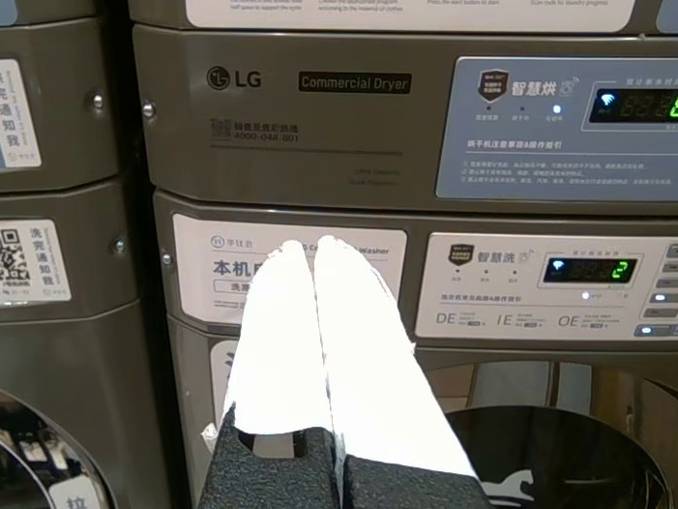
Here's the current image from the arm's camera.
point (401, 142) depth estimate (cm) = 47
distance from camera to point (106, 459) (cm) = 68
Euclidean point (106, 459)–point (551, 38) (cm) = 60
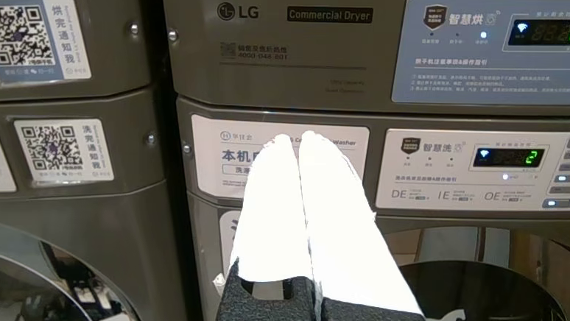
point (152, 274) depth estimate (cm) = 68
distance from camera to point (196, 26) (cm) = 46
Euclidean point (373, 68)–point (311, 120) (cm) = 8
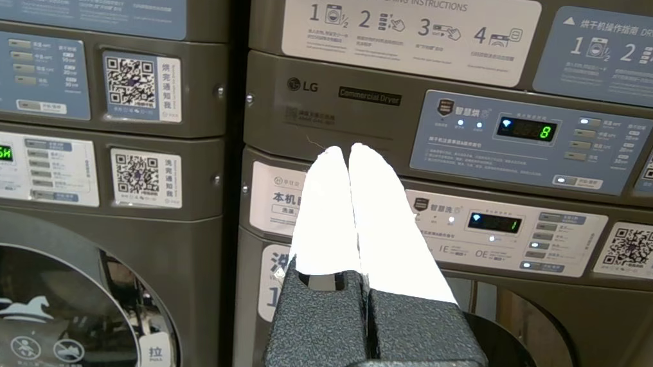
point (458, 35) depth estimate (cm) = 47
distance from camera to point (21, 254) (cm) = 66
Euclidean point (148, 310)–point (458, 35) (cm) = 64
